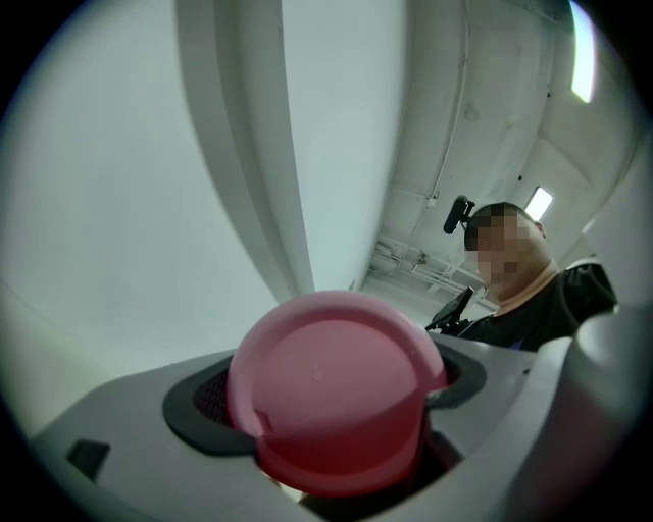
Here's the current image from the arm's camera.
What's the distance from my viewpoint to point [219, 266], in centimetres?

44.6 centimetres

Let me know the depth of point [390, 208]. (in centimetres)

196.3 centimetres

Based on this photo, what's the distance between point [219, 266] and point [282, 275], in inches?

14.7 inches

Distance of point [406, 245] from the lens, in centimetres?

212.7 centimetres

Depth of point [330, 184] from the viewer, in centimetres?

53.0 centimetres

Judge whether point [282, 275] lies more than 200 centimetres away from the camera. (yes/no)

no

